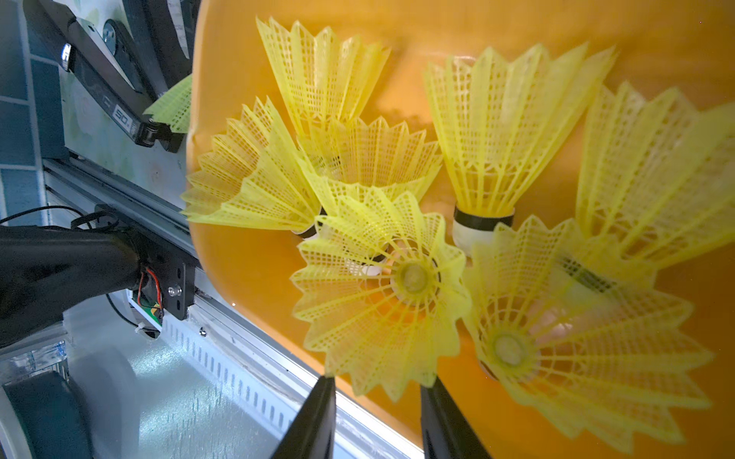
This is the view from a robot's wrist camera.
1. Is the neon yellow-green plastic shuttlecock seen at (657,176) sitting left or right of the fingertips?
right
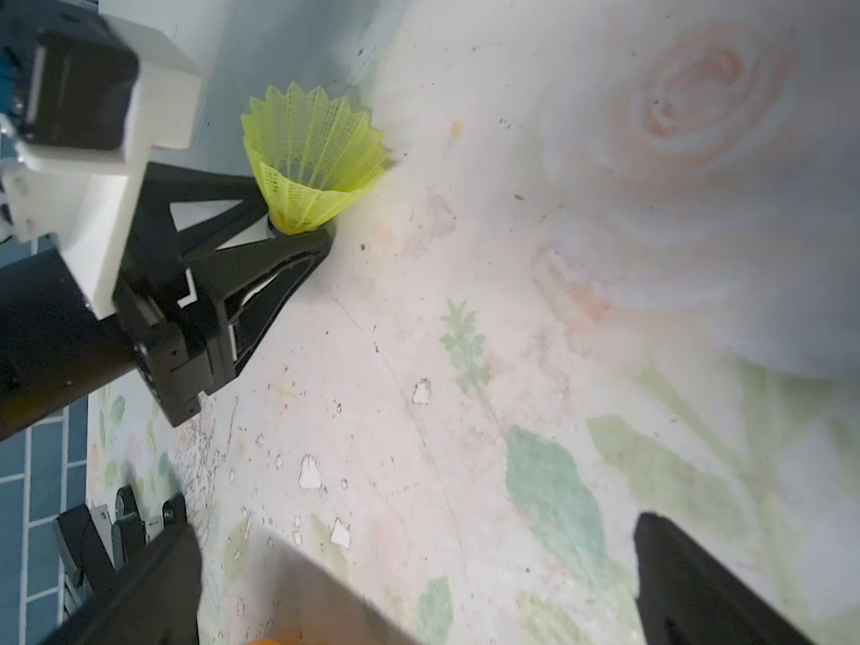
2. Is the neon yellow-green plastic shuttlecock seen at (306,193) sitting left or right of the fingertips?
left
